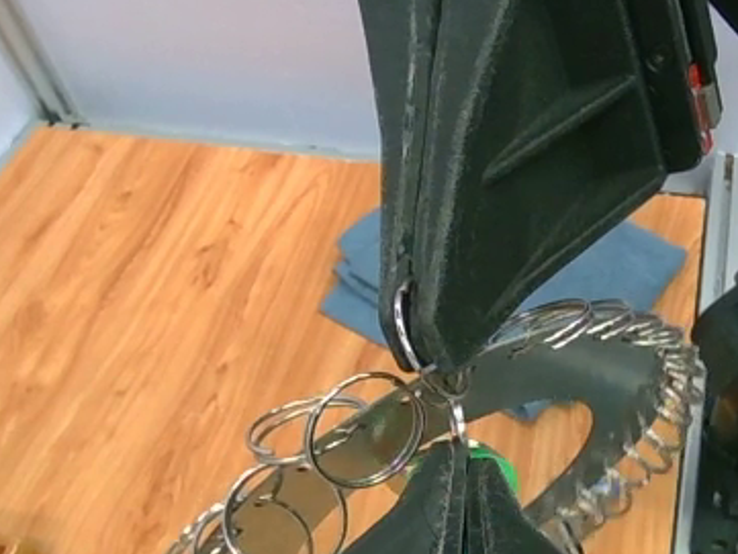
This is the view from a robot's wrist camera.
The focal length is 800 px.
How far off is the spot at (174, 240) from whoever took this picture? Somewhere near 78.1 cm.
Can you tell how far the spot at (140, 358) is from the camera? That's 69.0 cm.
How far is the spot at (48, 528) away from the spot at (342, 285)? Estimated: 29.5 cm.
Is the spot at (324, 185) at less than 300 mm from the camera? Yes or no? No
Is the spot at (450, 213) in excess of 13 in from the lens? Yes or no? No
